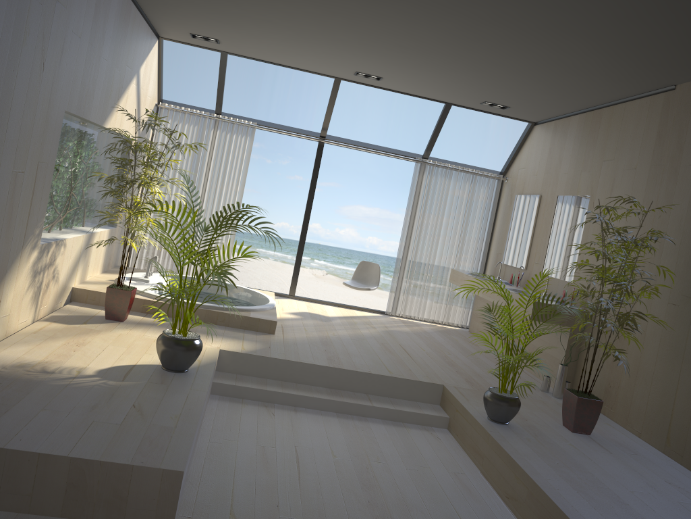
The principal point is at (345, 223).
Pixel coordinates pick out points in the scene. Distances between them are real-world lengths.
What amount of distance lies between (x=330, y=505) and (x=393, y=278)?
4.80m

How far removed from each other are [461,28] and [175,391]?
3.24m

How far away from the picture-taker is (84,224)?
17.7 ft

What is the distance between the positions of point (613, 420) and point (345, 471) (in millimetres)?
2513

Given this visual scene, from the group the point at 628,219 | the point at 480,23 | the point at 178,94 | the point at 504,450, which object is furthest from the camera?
the point at 178,94

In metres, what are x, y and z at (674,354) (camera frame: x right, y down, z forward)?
(2.36, 0.94, 4.28)

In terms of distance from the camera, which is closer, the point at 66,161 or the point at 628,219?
the point at 66,161

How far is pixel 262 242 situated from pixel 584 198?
42.2ft

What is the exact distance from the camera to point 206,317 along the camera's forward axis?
541 cm

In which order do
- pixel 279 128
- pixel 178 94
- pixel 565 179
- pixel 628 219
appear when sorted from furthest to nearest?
pixel 178 94 > pixel 279 128 > pixel 565 179 > pixel 628 219

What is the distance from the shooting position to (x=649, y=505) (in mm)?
3230

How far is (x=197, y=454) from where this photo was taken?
3368mm

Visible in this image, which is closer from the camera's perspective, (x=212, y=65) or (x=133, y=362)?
(x=133, y=362)

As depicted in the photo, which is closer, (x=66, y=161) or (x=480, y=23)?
(x=480, y=23)

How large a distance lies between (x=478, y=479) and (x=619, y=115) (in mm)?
3595

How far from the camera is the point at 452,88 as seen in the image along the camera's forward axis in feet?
21.1

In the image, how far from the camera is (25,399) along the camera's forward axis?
3016 mm

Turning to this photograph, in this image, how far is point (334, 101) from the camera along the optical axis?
23.8 feet

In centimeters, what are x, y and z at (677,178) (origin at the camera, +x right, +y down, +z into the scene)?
(256, -35, 461)

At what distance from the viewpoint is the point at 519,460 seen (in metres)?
3.51

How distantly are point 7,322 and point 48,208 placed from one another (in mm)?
897

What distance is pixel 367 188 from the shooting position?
59.1 feet

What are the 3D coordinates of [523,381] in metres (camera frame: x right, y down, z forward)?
(1.66, 1.47, 5.59)
